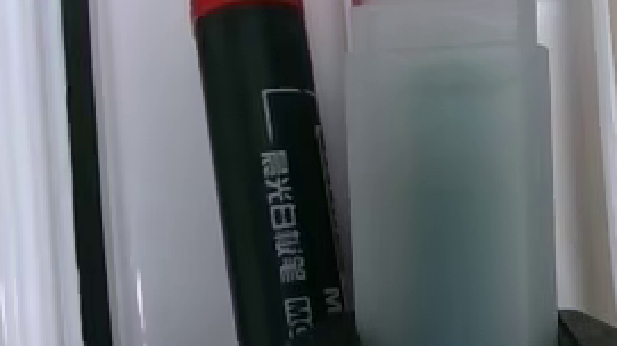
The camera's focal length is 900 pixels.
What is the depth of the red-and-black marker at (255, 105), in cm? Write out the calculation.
Actual span: about 1.7 cm
Endpoints: (207, 112), (313, 97)
Span in the image = sqrt((313 - 207)^2 + (112 - 97)^2) = 107 px
Distance from the camera = focal length * actual span / span in the image = 900 * 1.7 / 107 = 14.3 cm
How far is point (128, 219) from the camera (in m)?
0.149
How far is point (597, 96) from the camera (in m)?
0.141
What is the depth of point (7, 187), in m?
0.140
